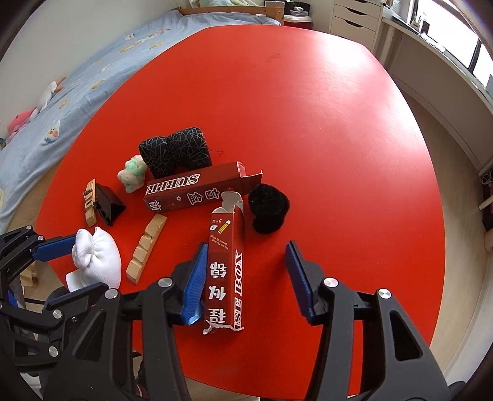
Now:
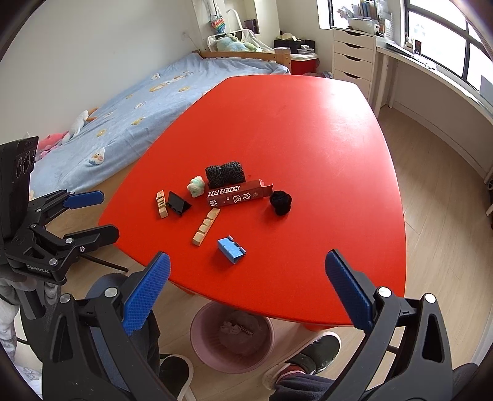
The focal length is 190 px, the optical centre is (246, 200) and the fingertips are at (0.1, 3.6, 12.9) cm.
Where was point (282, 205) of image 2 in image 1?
[276, 215]
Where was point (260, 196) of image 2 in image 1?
[238, 195]
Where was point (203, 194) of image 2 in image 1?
[143, 188]
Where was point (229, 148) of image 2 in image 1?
[195, 111]
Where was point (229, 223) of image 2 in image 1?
[181, 245]
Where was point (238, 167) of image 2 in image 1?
[198, 140]
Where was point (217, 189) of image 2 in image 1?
[161, 180]
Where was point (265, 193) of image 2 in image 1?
[246, 189]
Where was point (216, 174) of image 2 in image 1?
[157, 154]
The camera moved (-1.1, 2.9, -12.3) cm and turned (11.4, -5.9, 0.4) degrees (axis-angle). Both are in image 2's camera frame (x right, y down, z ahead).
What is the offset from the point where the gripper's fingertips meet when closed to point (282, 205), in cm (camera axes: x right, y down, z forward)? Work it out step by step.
Match in image 1: (276, 215)
Lens distortion: small
With the camera's turn undone = (276, 215) rotated by (-11.4, 5.9, -0.4) degrees = (298, 255)
Parallax in y = 255 - 205 = 50 px
Pixels from centre = 255 - 200 = 55 px
Depth = (focal length × move down - pixels from centre × move ahead) / parallax = (190 × 2.9 - 55 × (-12.3)) / 50 = (551 - (-676.5)) / 50 = 1227.5 / 50 = 24.6 cm
Right of the camera = (x - centre x) × depth / focal length = (282 - 246) × 24.6 / 190 = 4.7 cm
Down from the camera = (y - centre y) × depth / focal length = (205 - 200) × 24.6 / 190 = 0.6 cm
Offset = (right, down, depth) - fingertips = (4.7, 0.6, 24.6) - (0.1, 3.6, 12.9) = (4.6, -3.0, 11.7) cm
Is that point where the fingertips would close? no
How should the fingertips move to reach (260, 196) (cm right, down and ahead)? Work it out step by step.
Match in image 1: (238, 195)
Lens distortion: small
With the camera's turn undone = (238, 195) rotated by (-11.4, 5.9, -0.4) degrees = (258, 233)
Parallax in y = 233 - 196 = 37 px
Pixels from centre = 233 - 200 = 33 px
Depth = (focal length × move down - pixels from centre × move ahead) / parallax = (190 × 2.9 - 33 × (-12.3)) / 37 = (551 - (-405.9)) / 37 = 956.9 / 37 = 25.9 cm
Right of the camera = (x - centre x) × depth / focal length = (260 - 246) × 25.9 / 190 = 1.9 cm
Down from the camera = (y - centre y) × depth / focal length = (196 - 200) × 25.9 / 190 = -0.5 cm
Offset = (right, down, depth) - fingertips = (1.9, -0.5, 25.9) - (0.1, 3.6, 12.9) = (1.8, -4.1, 13.0) cm
Is that point where the fingertips would close? no
